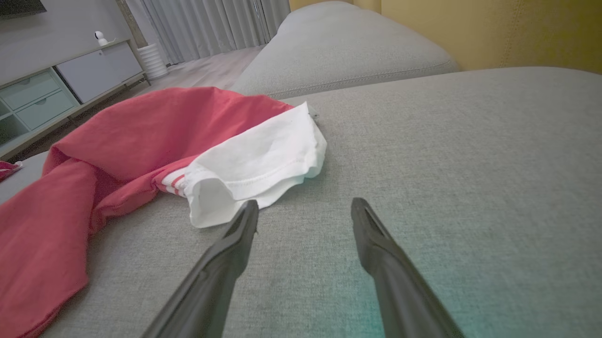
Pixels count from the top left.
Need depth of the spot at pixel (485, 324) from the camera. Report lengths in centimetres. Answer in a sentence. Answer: From the viewpoint of this photo, the spot at pixel (485, 324) is 9.7 centimeters away.
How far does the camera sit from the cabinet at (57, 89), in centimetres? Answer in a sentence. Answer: In this image, the depth of the cabinet at (57, 89) is roughly 165.5 centimeters.
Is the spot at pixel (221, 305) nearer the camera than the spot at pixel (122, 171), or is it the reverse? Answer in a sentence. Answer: Comparing how far the spot at pixel (221, 305) and the spot at pixel (122, 171) are from the camera, the nearer is the spot at pixel (221, 305).
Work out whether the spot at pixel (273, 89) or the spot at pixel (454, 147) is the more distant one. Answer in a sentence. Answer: Of the spot at pixel (273, 89) and the spot at pixel (454, 147), the camera is farther from the spot at pixel (273, 89).
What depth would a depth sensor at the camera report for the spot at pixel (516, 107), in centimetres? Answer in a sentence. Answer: The photo places the spot at pixel (516, 107) at a depth of 21.2 centimeters.
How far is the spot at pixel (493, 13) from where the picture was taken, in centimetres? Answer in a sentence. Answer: Looking through the camera, the spot at pixel (493, 13) is about 40.2 centimeters away.
